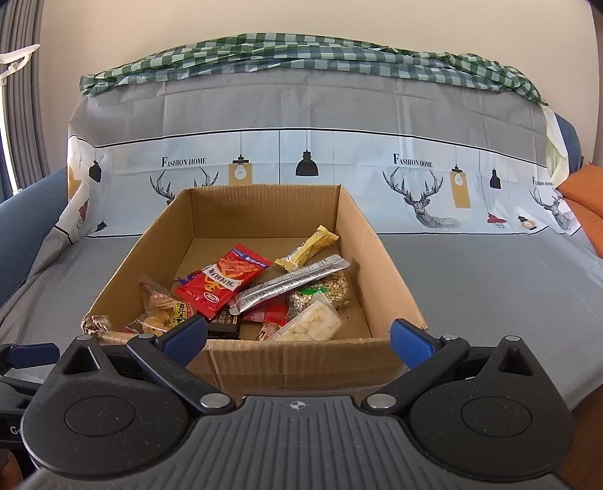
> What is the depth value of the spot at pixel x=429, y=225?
65.6 cm
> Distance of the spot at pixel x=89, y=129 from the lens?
59.1 cm
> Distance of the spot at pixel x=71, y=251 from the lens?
50.9 cm
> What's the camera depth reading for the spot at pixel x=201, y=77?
62.0 cm
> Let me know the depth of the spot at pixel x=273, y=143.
68.3 cm
